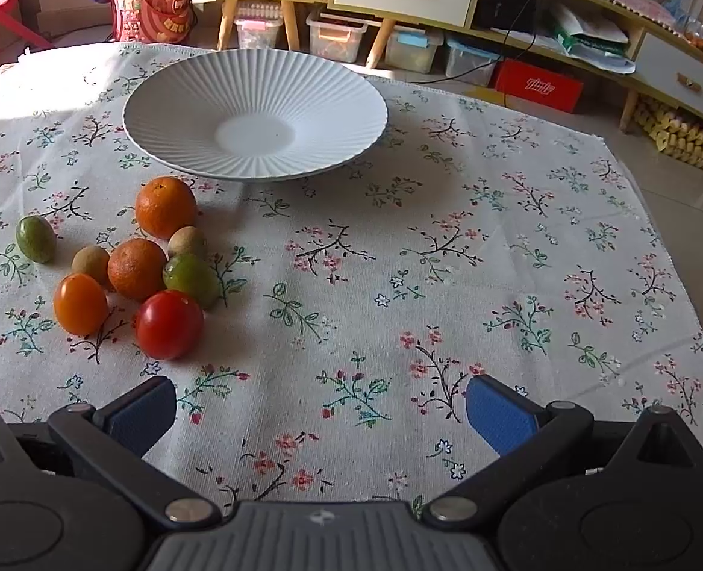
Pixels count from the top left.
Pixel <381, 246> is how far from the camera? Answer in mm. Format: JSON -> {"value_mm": 304}
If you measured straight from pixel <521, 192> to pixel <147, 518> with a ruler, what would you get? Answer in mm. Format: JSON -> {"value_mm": 393}
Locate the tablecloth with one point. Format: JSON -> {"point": [504, 258]}
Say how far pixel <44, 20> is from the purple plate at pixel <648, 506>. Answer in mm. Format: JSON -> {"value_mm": null}
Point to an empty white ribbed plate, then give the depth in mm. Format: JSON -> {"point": [255, 114], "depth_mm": 375}
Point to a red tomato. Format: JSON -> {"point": [168, 324]}
